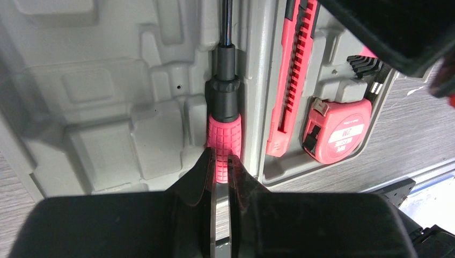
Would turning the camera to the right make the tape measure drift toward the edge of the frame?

No

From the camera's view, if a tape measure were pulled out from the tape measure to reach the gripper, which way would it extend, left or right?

Left

